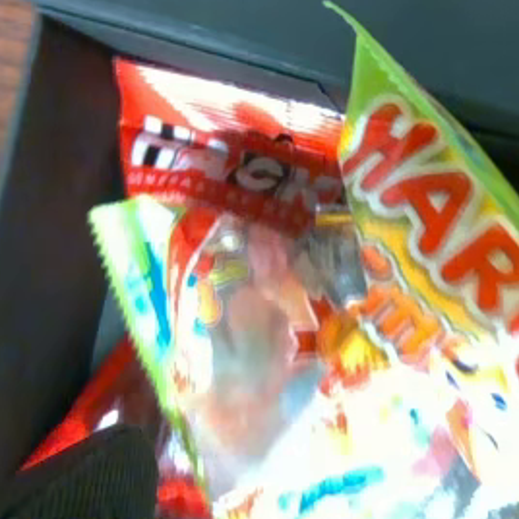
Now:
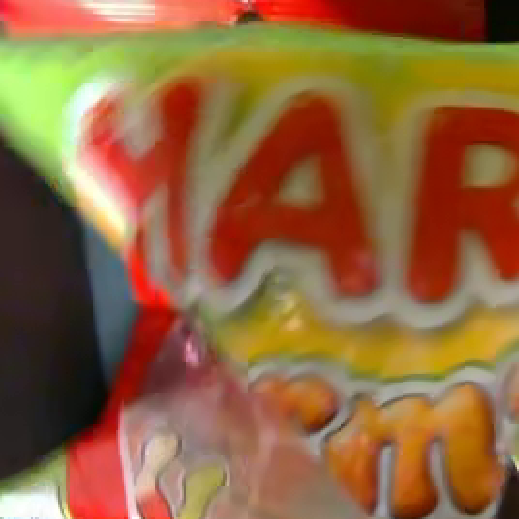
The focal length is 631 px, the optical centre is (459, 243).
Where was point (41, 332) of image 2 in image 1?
[66, 313]
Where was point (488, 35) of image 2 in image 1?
hidden
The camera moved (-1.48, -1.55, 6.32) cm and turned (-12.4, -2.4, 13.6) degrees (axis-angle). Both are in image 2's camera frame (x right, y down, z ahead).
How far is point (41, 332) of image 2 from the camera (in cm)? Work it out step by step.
Match in image 1: (66, 313)
Lens distortion: small
Without the rotation = (66, 313) rotated by (12.4, 2.4, -13.6) degrees = (118, 261)
Disparity in x = 118 − 41 = 77 px
Pixels from centre = 118 − 459 = -341 px
Depth = (focal length × move right − pixels from centre × move ahead) ÷ disparity = (631 × (-1.48) − (-341) × 6.32) ÷ 77 = (-933.88 − (-2155.12)) ÷ 77 = 1221.24 ÷ 77 = 15.9 cm
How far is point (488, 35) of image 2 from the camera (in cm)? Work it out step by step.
Match in image 1: hidden, so can't triangulate
Depth ≈ 16.4 cm
